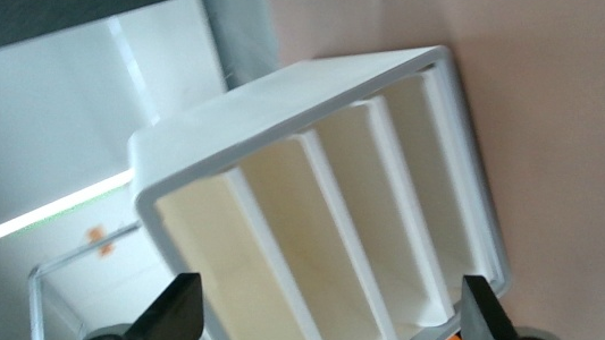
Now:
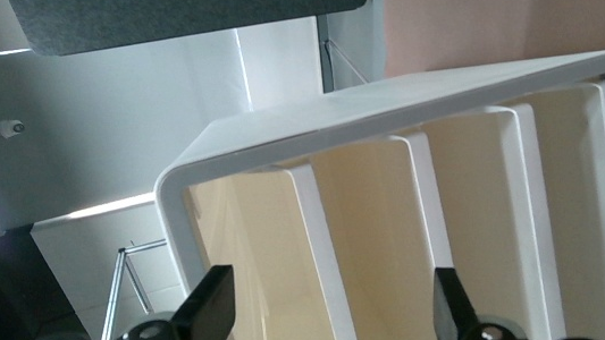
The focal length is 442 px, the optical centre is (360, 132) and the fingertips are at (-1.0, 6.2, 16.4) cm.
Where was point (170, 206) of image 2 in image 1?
[147, 218]
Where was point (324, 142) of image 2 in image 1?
[245, 151]
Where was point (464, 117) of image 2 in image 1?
[339, 112]
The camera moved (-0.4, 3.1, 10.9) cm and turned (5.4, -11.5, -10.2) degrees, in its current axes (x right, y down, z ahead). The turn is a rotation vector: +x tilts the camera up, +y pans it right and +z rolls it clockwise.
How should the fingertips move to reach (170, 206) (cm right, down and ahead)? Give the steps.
Match in image 1: (147, 218)
Lens distortion: small
Corrected for the turn = (147, 218) rotated by (-5.4, 11.5, 10.2) degrees = (230, 224)
Shift in x = 230 - 170 = 60 px
Pixels from centre = 230 - 360 = -130 px
Depth = (focal length · move right - pixels from centre · move ahead) / shift = (442 · (-0.4) - (-130) · 10.9) / 60 = (-176.8 - (-1417)) / 60 = 1240.2 / 60 = 20.7 cm
Right of the camera = (x - centre x) · depth / focal length = (170 - 360) · 20.7 / 442 = -8.9 cm
Down from the camera = (y - centre y) · depth / focal length = (206 - 132) · 20.7 / 442 = 3.5 cm
Offset = (right, down, depth) - fingertips = (-8.9, 3.5, 20.7) - (-1.0, 6.2, 16.4) = (-7.9, -2.7, 4.3) cm
Would closing now pinch that exact spot? no
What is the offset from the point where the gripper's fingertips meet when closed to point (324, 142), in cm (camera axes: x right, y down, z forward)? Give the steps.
Match in image 1: (245, 151)
Lens distortion: small
Corrected for the turn = (245, 151) rotated by (-5.4, 11.5, 10.2) degrees = (330, 179)
Shift in y = 179 - 142 = 37 px
Pixels from centre = 179 - 132 = 47 px
Depth = (focal length · move down - pixels from centre · move ahead) / shift = (442 · 3.1 - 47 · 10.9) / 37 = (1370.2 - 512.3) / 37 = 857.9 / 37 = 23.2 cm
Right of the camera = (x - centre x) · depth / focal length = (324 - 360) · 23.2 / 442 = -1.9 cm
Down from the camera = (y - centre y) · depth / focal length = (142 - 132) · 23.2 / 442 = 0.5 cm
Offset = (right, down, depth) - fingertips = (-1.9, 0.5, 23.2) - (-1.0, 6.2, 16.4) = (-0.9, -5.7, 6.8) cm
Would closing now pinch that exact spot? no
